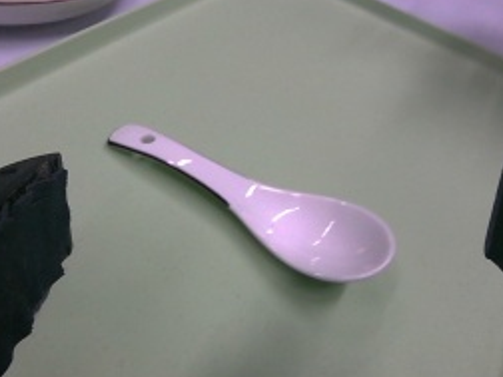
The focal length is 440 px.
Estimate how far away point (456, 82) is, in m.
0.32
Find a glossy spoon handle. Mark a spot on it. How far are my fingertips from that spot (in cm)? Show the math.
Where the fingertips would meet: at (274, 186), depth ≈ 11.4 cm
Glossy spoon handle: at (136, 138), depth ≈ 20.3 cm
Forward = object depth - fingertip depth = 20.3 - 11.4 = 8.9 cm
Right of the fingertips ≈ -5.7 cm
Down from the fingertips ≈ -1.7 cm
Straight-line distance = √(forward² + right² + down²) = √(8.9² + (-5.7)² + (-1.7)²) = 10.7 cm
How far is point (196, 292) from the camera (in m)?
0.17
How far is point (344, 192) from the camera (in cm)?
21.8
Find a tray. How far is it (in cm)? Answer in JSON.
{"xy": [342, 102], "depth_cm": 27.1}
